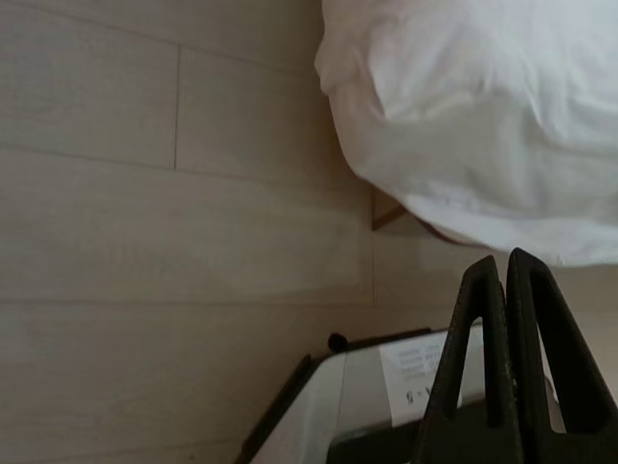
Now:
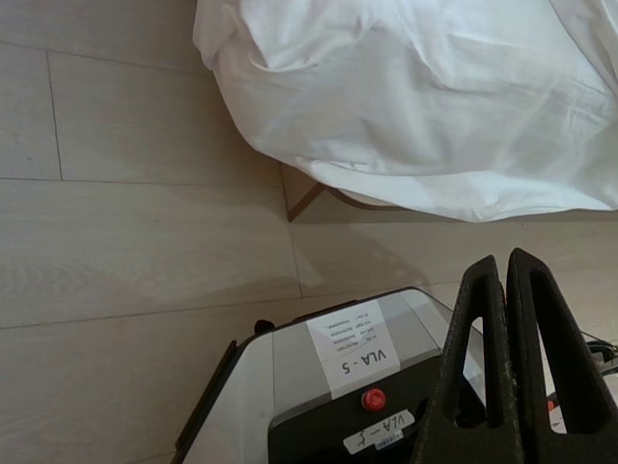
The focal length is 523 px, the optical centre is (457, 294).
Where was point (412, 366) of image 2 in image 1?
[472, 403]
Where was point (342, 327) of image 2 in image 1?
[412, 356]
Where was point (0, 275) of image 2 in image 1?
[110, 253]
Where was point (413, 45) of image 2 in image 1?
[531, 108]
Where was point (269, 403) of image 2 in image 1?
[333, 419]
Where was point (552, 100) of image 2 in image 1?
out of view
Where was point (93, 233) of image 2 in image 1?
[194, 222]
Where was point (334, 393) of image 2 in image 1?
[395, 420]
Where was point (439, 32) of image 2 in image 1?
[560, 96]
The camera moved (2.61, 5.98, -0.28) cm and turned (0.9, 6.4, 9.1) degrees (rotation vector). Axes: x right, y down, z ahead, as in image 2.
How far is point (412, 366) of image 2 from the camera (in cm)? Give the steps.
Match in image 1: (472, 403)
Lens distortion: small
Without the rotation = (472, 403) rotated by (-0.9, -6.4, -9.1) degrees = (431, 413)
Shift in y = 413 - 366 = 47 px
Pixels from centre = 413 - 294 = 119 px
Depth = (focal length * move down - pixels from centre * move ahead) / shift = (523 * 5.98 - 119 * (-0.28)) / 47 = (3127.54 - (-33.32)) / 47 = 3160.86 / 47 = 67.3 cm
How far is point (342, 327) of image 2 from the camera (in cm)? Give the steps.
Match in image 1: (412, 356)
Lens distortion: small
Without the rotation = (412, 356) rotated by (-0.9, -6.4, -9.1) degrees = (364, 376)
Shift in y = 376 - 327 = 49 px
Pixels from centre = 376 - 294 = 82 px
Depth = (focal length * move down - pixels from centre * move ahead) / shift = (523 * 5.98 - 82 * (-0.28)) / 49 = (3127.54 - (-22.96)) / 49 = 3150.5 / 49 = 64.3 cm
